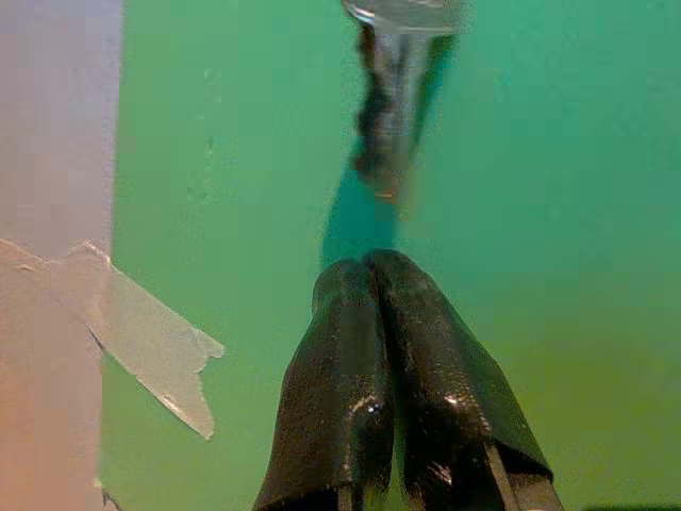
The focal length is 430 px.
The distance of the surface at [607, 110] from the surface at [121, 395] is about 22.4 cm.
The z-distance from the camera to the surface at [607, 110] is 7.9 cm.
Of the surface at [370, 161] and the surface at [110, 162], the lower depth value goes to the surface at [370, 161].
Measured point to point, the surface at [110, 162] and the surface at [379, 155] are 12.3 cm apart.
